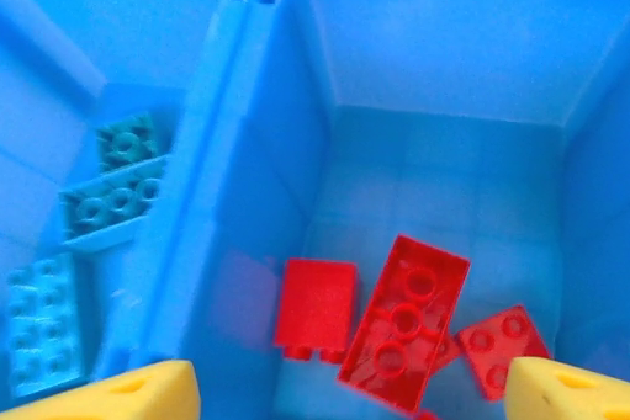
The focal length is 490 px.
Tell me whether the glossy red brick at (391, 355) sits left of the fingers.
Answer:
No.
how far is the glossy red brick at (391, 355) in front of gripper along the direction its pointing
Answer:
Approx. 7.6 cm.
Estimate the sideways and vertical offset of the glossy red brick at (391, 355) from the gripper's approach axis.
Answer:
Right: 1.7 cm; down: 6.5 cm.
